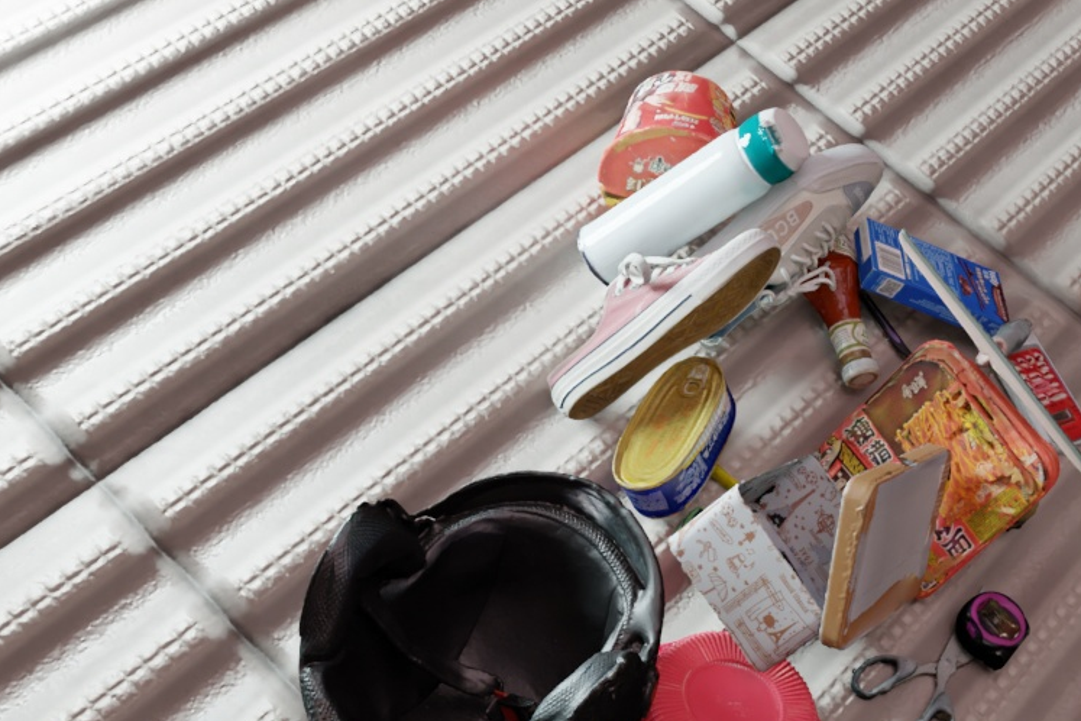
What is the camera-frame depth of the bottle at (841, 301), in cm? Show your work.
Edges: (830, 242), (860, 391)
True size across the view ≈ 14.5 cm
Size in the image = √((860 - 830)² + (391 - 242)²) = 152 px
Focal length ≈ 1330 px
Distance from the camera = focal length · true size / size in the image = 1330 · 14.5 / 152 = 126.9 cm
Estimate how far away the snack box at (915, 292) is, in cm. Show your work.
Edges: (857, 248), (1007, 311)
True size across the view ≈ 15.7 cm
Size in the image = √((1007 - 857)² + (311 - 248)²) = 163 px
Distance from the camera = focal length · true size / size in the image = 1330 · 15.7 / 163 = 128.1 cm
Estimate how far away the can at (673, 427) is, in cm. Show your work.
Edges: (718, 364), (632, 508)
True size across the view ≈ 14.6 cm
Size in the image = √((718 - 632)² + (508 - 364)²) = 168 px
Distance from the camera = focal length · true size / size in the image = 1330 · 14.6 / 168 = 115.6 cm
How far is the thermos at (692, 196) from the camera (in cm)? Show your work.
Edges: (588, 268), (799, 126)
True size across the view ≈ 23.0 cm
Size in the image = √((799 - 588)² + (268 - 126)²) = 254 px
Distance from the camera = focal length · true size / size in the image = 1330 · 23.0 / 254 = 120.4 cm
